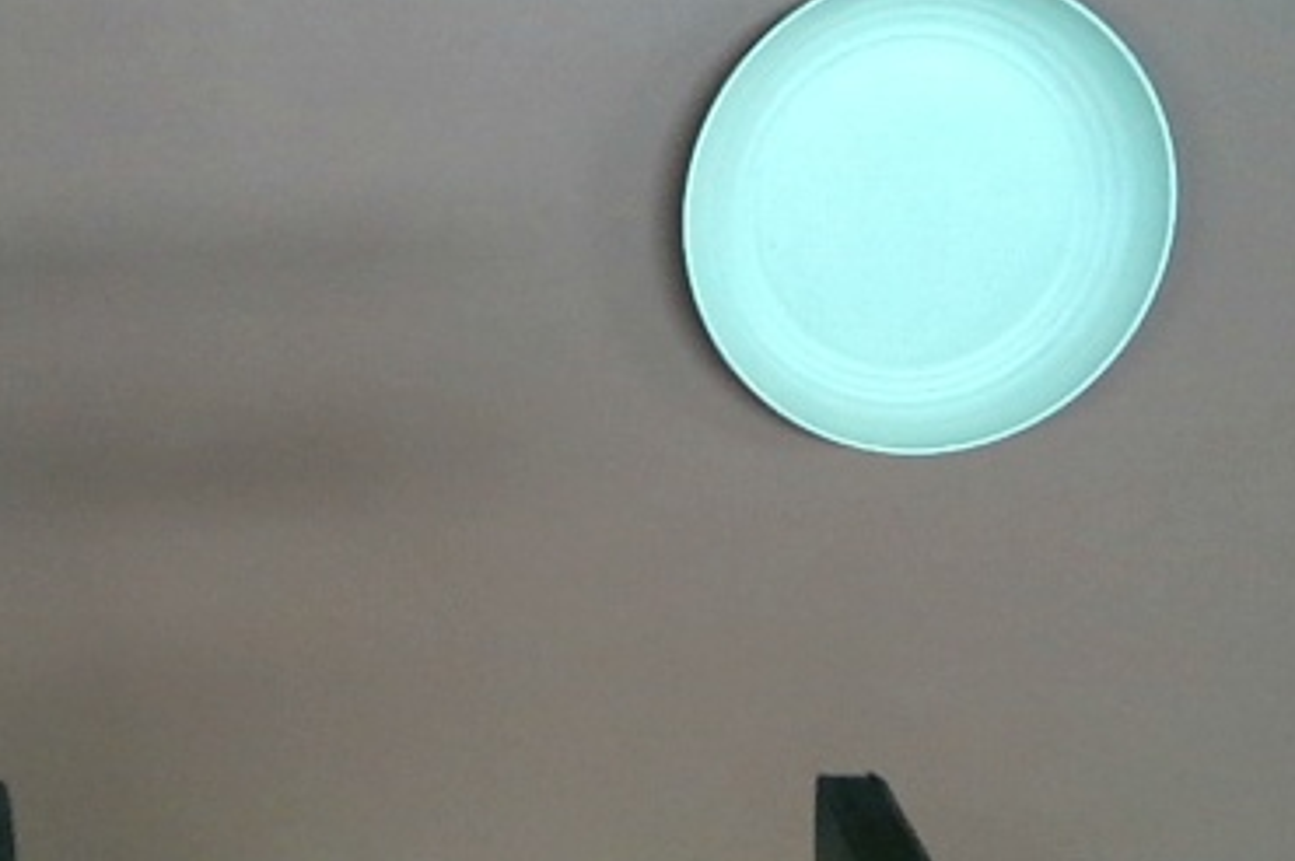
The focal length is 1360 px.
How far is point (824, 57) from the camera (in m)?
0.612
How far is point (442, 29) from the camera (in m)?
0.615
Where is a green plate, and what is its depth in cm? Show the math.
Location: (929, 190)
Edge pixels: (750, 386), (1107, 30)
Size in pixels = √((1107 − 750)² + (386 − 30)²) = 504 px
Actual size ≈ 22.4 cm
Distance = focal length × actual size / size in pixels = 1360 × 22.4 / 504 = 60.4 cm
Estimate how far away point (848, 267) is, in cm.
63.3
